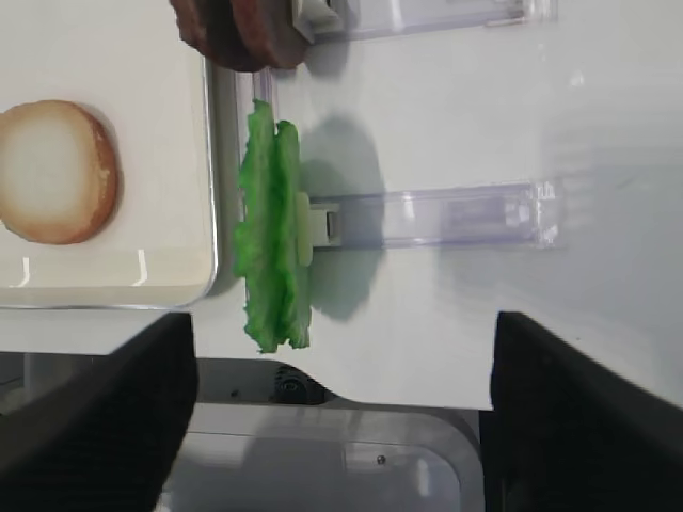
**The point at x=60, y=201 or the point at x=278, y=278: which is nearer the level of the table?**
the point at x=60, y=201

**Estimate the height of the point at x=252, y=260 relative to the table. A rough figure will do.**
12 cm

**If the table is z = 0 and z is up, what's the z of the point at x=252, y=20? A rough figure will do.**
8 cm

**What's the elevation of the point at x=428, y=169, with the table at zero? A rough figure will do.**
0 cm

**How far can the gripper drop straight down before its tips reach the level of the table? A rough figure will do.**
19 cm

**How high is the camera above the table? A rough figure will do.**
31 cm

